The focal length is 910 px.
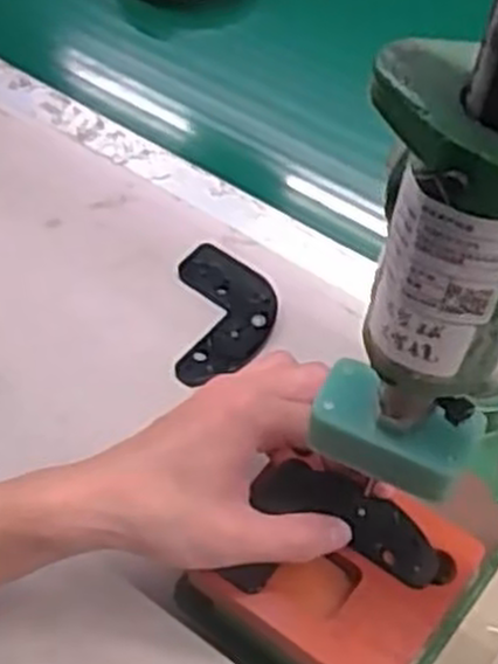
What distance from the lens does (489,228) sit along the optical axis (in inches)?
9.36

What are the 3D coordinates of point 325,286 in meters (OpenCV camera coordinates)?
(0.045, -0.026, 0.561)

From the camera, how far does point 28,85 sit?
673 millimetres

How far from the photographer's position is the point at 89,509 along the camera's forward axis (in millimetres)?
372

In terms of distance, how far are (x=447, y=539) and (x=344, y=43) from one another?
0.87 m

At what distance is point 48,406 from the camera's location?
19.57 inches

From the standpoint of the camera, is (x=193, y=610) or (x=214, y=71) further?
(x=214, y=71)

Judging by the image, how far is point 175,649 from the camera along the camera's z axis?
1.388ft

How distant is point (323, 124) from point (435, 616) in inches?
36.23

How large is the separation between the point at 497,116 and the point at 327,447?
0.16 meters

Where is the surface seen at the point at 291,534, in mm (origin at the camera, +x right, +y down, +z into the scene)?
(18, 86, 383)

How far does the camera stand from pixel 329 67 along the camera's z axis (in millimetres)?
1189

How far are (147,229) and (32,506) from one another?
0.26 meters

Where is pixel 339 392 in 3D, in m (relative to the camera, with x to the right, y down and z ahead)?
(0.034, 0.023, 0.348)

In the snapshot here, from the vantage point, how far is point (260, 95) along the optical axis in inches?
48.35

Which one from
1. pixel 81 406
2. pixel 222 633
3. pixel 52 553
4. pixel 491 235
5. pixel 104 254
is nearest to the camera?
pixel 491 235

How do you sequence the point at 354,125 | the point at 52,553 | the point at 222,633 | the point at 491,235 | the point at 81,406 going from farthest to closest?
the point at 354,125 → the point at 81,406 → the point at 222,633 → the point at 52,553 → the point at 491,235

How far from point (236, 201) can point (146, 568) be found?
0.850 feet

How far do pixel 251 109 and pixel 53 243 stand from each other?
2.318 ft

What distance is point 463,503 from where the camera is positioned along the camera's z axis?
1.443ft

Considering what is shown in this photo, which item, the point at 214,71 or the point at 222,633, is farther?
the point at 214,71

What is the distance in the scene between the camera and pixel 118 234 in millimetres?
588

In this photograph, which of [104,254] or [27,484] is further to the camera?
[104,254]
